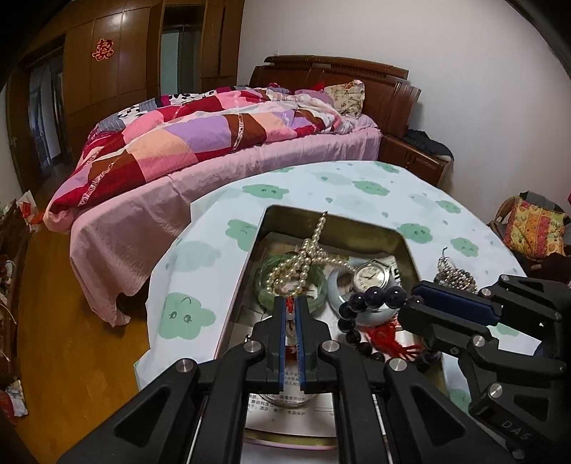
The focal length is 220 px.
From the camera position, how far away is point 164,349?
0.455ft

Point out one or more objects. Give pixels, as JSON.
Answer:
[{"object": "green bangle", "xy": [261, 280]}, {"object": "pearl necklace", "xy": [303, 259]}]

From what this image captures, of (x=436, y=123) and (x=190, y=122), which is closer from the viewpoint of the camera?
(x=190, y=122)

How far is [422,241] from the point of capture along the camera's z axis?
0.276 meters

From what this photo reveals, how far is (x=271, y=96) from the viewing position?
133.0cm

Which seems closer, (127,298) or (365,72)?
(127,298)

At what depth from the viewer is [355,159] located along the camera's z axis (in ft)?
4.275

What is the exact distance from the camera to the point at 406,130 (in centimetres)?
138.0

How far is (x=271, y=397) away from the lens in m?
0.120

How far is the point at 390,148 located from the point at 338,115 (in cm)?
50.6

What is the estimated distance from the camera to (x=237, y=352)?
0.074m

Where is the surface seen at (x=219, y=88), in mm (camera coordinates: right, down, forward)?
(-699, -1608, 1734)

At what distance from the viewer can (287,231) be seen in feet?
0.778

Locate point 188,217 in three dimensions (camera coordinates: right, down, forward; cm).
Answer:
(-34.7, -10.1, 71.0)

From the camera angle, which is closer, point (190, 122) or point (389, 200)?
point (389, 200)

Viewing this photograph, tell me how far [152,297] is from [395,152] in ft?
5.534

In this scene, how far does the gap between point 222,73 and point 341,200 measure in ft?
11.296

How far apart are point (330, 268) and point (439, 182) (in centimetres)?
158.1
